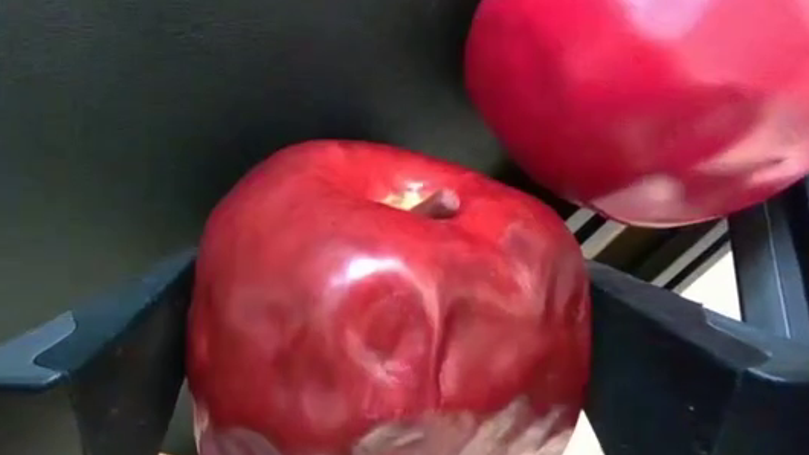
Question: Looking at this frame, how far are the fingertips from the dark red apple located at (386, 306)? In metres, please.
Answer: The dark red apple located at (386, 306) is located 0.042 meters from the end effector's fingertips.

